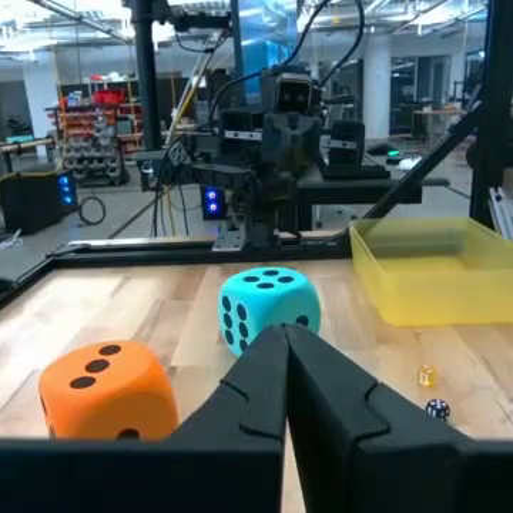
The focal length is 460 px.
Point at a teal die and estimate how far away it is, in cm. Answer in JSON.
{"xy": [270, 297], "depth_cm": 43.8}
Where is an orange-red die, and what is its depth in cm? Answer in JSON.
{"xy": [107, 399], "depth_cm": 29.7}
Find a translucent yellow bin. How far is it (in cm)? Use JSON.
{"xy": [446, 275], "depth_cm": 50.8}
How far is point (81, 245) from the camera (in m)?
0.876
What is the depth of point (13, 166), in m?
5.002
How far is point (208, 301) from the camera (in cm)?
63.1
